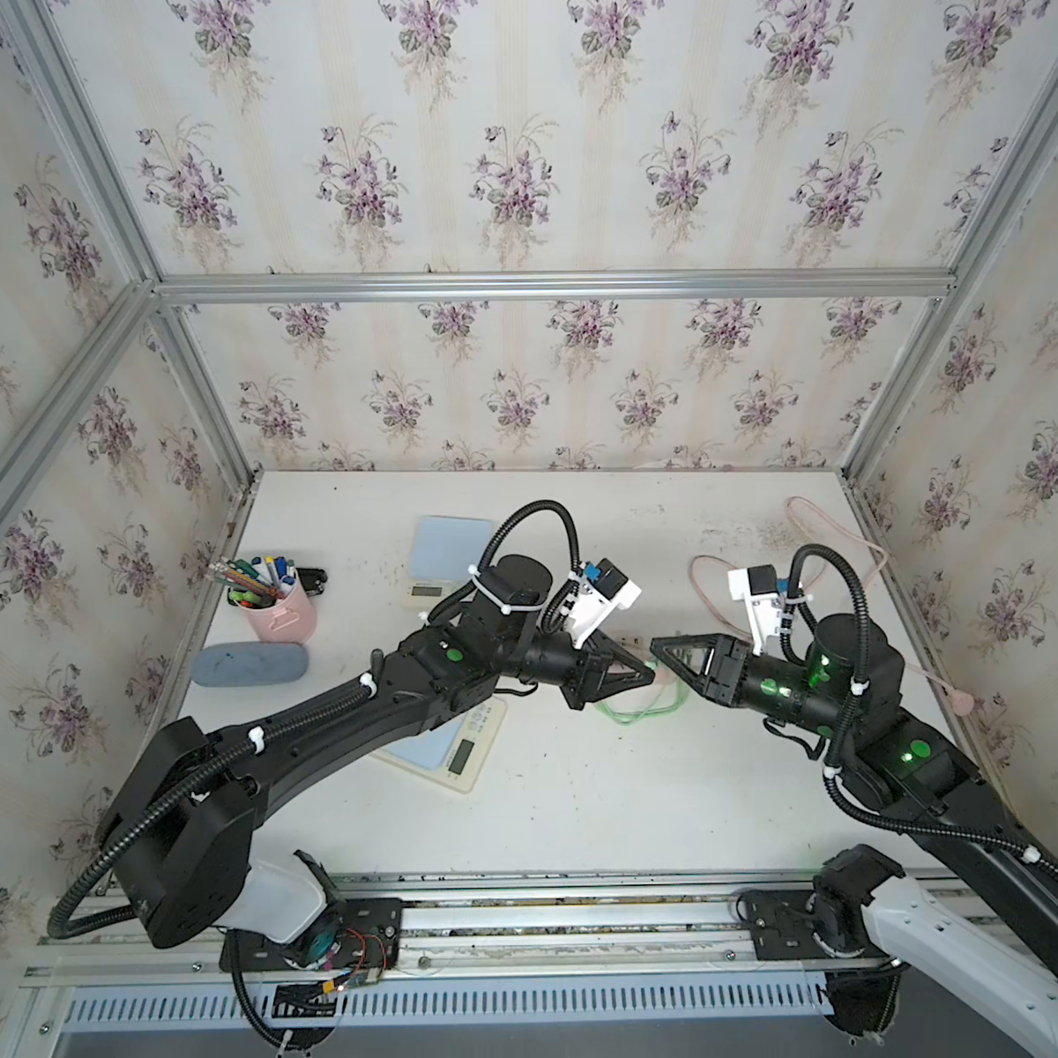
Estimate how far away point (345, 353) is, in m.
1.07
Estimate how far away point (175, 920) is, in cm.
42.2
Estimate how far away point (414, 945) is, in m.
0.74
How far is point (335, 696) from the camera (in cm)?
51.2
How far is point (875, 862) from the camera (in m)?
0.67
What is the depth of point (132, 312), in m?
0.87
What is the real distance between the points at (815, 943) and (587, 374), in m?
0.86
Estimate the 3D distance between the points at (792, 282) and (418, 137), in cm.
58.1
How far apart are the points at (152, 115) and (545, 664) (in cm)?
82.5
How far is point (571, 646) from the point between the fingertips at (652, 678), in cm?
11.0
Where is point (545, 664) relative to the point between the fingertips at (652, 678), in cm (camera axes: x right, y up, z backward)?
-11.9, 2.7, 5.7
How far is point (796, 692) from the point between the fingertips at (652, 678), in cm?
15.7
